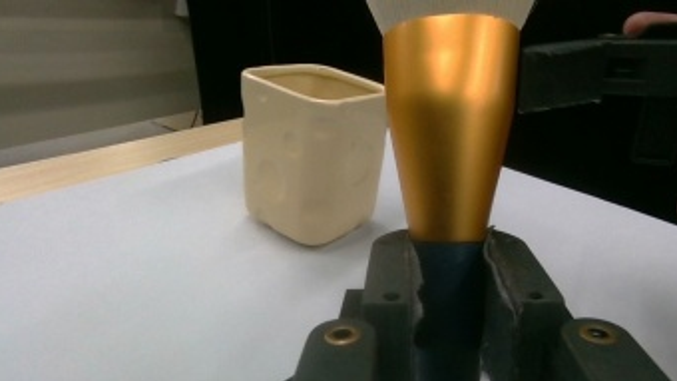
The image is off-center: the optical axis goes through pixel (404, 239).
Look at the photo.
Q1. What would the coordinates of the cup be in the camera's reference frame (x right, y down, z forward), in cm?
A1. (-5.3, -7.7, 25.4)

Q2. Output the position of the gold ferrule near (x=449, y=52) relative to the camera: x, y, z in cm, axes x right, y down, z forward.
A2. (0.8, -3.3, 7.6)

